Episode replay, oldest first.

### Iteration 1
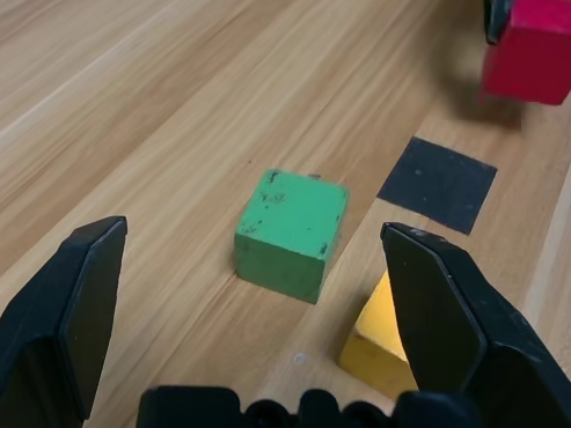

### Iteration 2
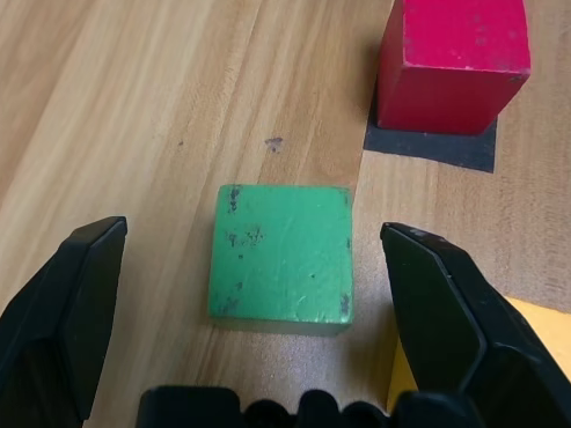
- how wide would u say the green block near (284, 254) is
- ~1.6 inches
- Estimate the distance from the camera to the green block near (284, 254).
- ~5.1 inches
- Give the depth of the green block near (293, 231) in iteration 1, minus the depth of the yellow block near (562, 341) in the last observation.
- 3.0 inches
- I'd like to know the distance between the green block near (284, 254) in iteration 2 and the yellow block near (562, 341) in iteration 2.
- ~2.9 inches
